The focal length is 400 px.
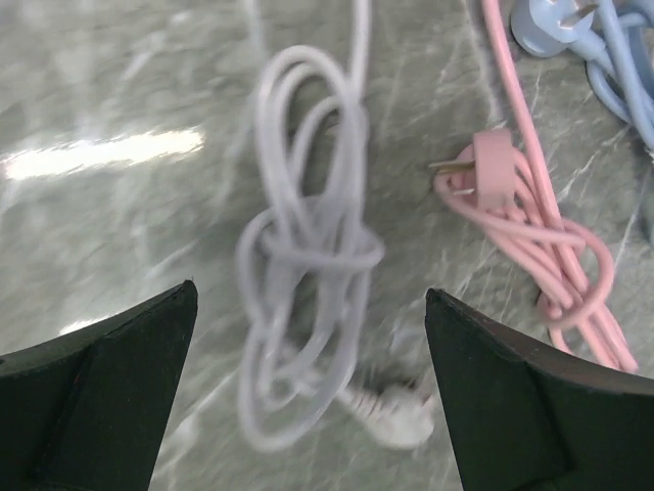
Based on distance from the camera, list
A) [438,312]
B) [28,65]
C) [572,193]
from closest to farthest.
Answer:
[438,312] < [28,65] < [572,193]

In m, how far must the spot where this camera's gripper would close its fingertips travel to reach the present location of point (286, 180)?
0.07

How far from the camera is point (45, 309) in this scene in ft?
0.64

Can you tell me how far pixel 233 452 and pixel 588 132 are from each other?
28.7cm

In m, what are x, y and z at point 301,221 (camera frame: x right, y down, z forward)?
(-0.011, -0.013, 0.193)

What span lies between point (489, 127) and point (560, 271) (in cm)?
9.0

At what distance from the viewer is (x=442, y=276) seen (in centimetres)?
24.0

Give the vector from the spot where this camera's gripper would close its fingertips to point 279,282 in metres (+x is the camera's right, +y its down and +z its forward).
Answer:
(-0.017, 0.000, 0.050)

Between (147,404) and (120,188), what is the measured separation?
0.390ft

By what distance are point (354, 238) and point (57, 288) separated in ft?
0.48

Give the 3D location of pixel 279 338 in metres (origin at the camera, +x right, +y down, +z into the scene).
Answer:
(-0.024, 0.046, 0.205)

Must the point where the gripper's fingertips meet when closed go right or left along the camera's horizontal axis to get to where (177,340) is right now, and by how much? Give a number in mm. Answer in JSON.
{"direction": "left", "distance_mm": 43}

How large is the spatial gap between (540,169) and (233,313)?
182mm

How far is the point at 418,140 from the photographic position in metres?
0.22

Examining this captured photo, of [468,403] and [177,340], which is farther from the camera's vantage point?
[177,340]

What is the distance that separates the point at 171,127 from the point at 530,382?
18.1 centimetres

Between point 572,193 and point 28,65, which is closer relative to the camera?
point 28,65

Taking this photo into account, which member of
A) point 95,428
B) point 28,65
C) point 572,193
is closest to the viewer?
point 95,428

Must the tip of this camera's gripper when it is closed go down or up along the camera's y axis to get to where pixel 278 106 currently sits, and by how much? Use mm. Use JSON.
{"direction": "up", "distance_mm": 83}

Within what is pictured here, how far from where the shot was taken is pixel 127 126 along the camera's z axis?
7.32 inches

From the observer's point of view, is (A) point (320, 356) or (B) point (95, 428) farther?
(A) point (320, 356)

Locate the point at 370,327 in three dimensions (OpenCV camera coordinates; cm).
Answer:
(2.7, 4.7, 23.7)

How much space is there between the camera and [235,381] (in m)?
0.23

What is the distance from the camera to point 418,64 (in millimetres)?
209

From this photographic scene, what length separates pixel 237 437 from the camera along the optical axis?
23.5cm

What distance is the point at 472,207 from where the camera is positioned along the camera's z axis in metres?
0.21

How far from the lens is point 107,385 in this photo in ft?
0.30
